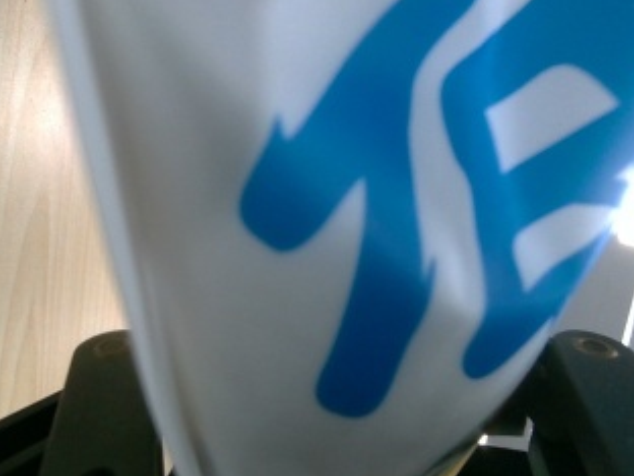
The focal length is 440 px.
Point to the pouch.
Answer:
[383,198]

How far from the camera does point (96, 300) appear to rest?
24.0 cm

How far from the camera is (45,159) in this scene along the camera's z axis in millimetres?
176

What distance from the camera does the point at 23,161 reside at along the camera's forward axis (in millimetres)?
163

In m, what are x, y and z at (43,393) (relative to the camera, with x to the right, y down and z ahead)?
(-0.132, 0.075, 0.202)

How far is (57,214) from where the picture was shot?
191mm

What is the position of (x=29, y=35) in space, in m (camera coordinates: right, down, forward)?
(-0.107, -0.075, 0.155)

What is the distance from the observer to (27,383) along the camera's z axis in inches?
7.44

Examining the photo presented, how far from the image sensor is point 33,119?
16.5cm

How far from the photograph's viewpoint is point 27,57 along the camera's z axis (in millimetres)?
155

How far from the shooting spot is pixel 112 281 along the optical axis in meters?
0.26
